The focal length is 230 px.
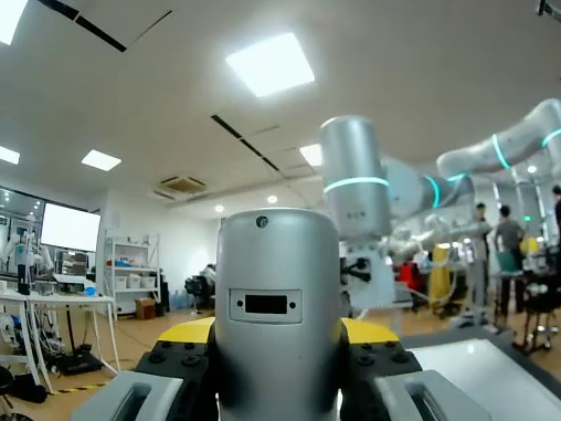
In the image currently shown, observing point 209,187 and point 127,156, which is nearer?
point 127,156

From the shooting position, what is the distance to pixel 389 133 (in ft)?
9.25

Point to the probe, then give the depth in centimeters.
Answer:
(277, 334), 7.0 centimeters

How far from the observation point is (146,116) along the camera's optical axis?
2.19m

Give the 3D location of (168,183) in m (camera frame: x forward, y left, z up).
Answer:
(4.057, 2.117, 0.517)

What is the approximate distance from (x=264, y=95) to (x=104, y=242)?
159.65 inches

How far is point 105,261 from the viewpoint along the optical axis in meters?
3.56

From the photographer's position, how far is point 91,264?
4.25 meters

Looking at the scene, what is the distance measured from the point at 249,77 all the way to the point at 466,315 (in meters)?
2.99

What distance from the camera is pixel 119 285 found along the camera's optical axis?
3431 millimetres

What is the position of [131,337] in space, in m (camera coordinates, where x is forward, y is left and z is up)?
(2.380, 2.050, -1.713)

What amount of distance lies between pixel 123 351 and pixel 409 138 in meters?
4.60

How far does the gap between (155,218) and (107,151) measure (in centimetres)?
240.8

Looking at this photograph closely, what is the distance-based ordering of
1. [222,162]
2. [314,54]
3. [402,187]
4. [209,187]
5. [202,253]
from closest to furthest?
[402,187] → [314,54] → [222,162] → [209,187] → [202,253]

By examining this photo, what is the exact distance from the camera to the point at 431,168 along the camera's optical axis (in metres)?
3.71

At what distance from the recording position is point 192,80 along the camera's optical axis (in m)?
1.83

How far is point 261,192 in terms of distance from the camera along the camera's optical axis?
472.0cm

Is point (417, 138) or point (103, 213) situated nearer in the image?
point (417, 138)
